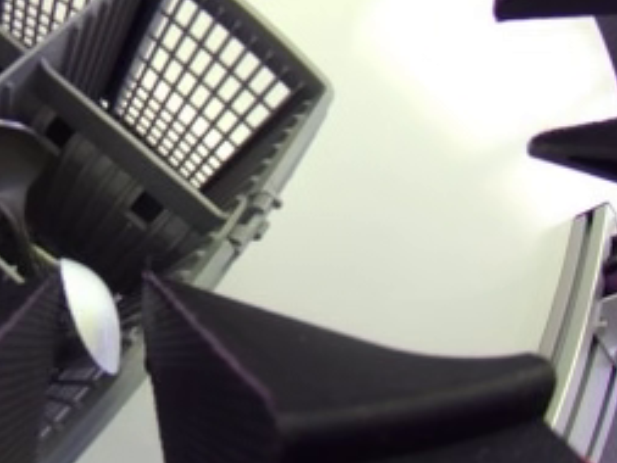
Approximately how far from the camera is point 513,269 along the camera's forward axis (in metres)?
0.39

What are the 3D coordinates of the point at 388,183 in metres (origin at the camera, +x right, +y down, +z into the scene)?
(0.051, -0.028, 0.342)

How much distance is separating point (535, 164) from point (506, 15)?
333 millimetres

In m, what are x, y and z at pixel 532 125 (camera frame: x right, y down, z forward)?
(0.204, -0.080, 0.455)

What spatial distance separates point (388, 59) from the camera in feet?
1.24

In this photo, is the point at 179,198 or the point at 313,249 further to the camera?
the point at 313,249

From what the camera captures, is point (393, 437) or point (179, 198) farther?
point (179, 198)

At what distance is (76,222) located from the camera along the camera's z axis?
17.8 cm

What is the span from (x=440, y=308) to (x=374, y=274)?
5.5cm

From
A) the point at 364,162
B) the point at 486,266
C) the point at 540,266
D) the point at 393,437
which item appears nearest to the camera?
the point at 393,437

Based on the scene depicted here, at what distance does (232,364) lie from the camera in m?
0.06

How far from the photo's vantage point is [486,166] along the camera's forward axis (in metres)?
0.40

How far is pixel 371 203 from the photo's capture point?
331mm

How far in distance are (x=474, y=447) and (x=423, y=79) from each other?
1.217ft

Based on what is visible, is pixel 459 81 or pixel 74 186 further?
pixel 459 81

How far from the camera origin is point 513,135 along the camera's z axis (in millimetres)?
433

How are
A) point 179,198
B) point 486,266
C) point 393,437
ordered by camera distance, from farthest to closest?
point 486,266 → point 179,198 → point 393,437

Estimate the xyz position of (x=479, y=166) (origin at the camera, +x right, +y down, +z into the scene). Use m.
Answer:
(0.129, -0.042, 0.396)

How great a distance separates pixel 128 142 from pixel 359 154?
8.11 inches

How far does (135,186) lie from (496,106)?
355 millimetres

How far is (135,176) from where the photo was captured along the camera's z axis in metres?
0.16

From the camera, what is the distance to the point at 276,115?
0.594ft

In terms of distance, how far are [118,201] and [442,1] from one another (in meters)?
0.38
